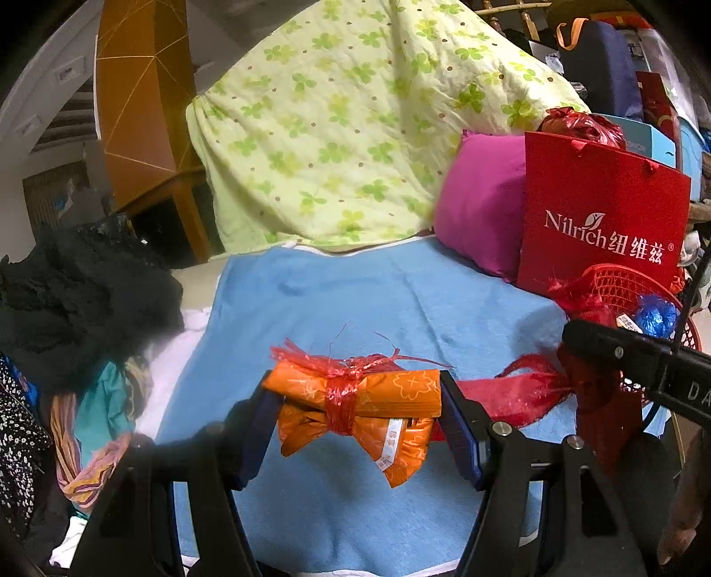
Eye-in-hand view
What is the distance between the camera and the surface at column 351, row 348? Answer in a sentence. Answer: The z-distance from the camera to the surface at column 351, row 348 is 47.9 centimetres.
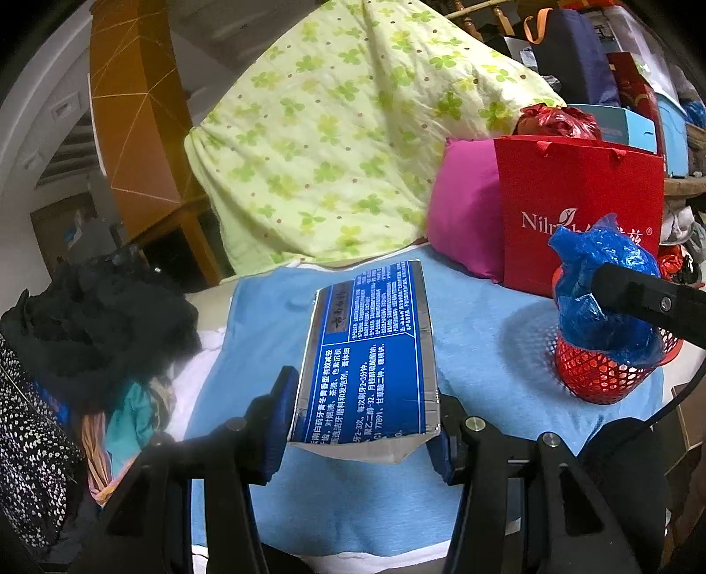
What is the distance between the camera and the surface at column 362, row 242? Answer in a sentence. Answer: The z-distance from the camera to the surface at column 362, row 242 is 101.0 centimetres.
